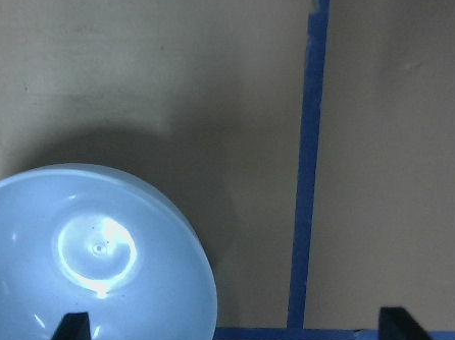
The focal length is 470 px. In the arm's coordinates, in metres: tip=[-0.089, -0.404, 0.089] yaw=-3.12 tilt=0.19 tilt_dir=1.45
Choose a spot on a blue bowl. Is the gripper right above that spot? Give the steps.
Blue bowl: at (56, 240)
Where the gripper would land: (222, 206)
Error right in the image ≈ -0.089 m
Error up in the image ≈ -0.019 m
Image right, in the arm's axes = (cos(yaw), sin(yaw)) = (cos(-3.12), sin(-3.12)) = (-1.000, -0.022)
Image up, in the arm's axes = (-sin(yaw), cos(yaw)) = (0.022, -1.000)
Move = error right · image right + error up · image up = -0.089 · (-1.000, -0.022) + (-0.019) · (0.022, -1.000) = (0.089, 0.021) m
Goal = tip + move = (-0.089, -0.404) + (0.089, 0.021) = (0.000, -0.383) m
Distance to move = √(0.089² + 0.021²) = 0.091 m
Lined up (within 0.02 m)? 0.091 ≥ 0.02, so no
